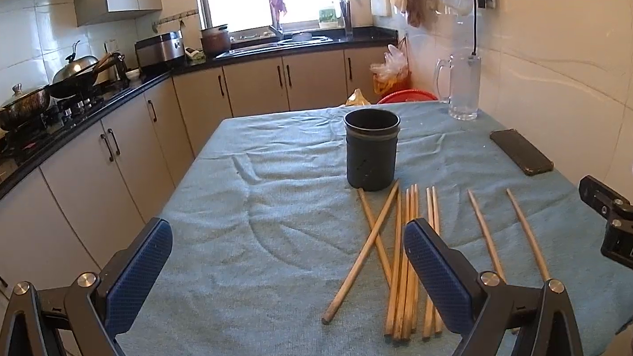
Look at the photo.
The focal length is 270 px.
Question: Looking at the dark cup, how wide is it in centimetres? No need to be exact.
Answer: 7

Question: How long is the dark cup, as best you can tell in centimetres? No need to be exact.
Answer: 13

Question: What is the distance between the camera and the cloth at (228, 339) in centimetres? No need to be exact.
Answer: 20

